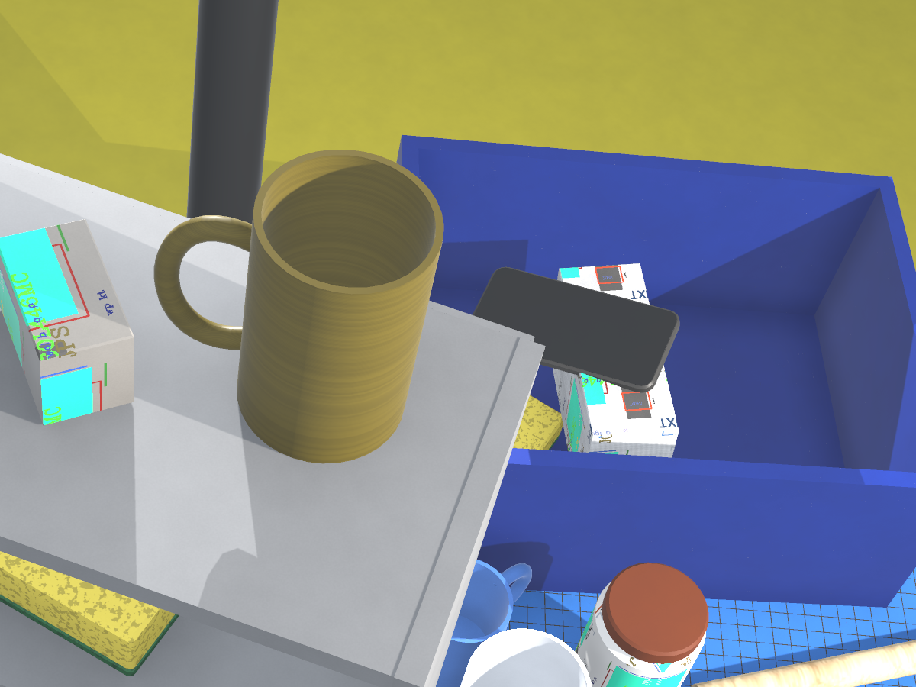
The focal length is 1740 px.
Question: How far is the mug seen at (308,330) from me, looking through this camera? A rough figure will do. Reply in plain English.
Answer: I'd estimate 0.6 metres.

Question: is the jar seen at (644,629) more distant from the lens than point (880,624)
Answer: no

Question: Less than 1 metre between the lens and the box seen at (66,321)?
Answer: yes

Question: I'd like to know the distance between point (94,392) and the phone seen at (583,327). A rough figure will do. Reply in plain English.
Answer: Somewhere around 0.7 metres.

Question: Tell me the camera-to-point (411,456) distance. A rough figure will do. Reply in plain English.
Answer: About 0.7 metres.

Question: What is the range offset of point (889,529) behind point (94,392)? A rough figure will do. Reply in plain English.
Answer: Around 0.6 metres deeper.

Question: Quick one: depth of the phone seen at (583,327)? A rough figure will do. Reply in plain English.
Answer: About 1.3 metres.

